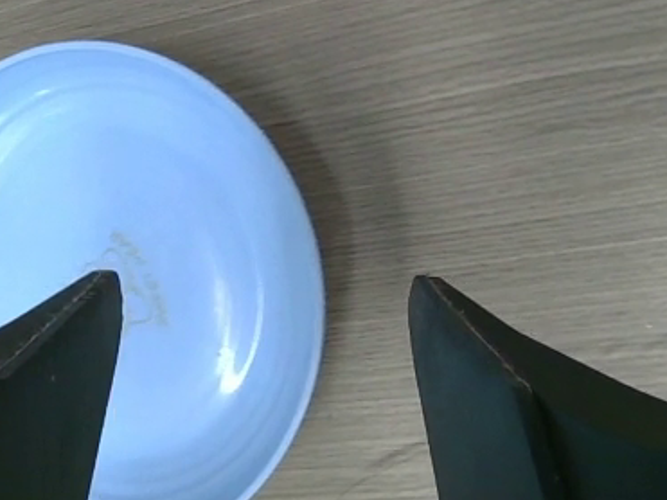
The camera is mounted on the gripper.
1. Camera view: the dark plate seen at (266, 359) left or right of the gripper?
Dark plate not found.
